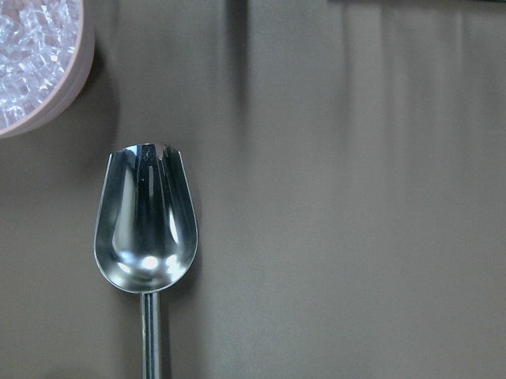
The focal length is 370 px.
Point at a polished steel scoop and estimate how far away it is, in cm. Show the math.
Location: (146, 225)
Opposite edges: (96, 261), (192, 261)
Apparent size = 192 - 96 = 96 px
Physical size ≈ 9.0 cm
Distance = focal length · physical size / apparent size = 370 · 9.0 / 96 = 34.7 cm
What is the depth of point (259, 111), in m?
0.390
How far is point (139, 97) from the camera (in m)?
0.386
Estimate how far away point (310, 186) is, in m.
0.392
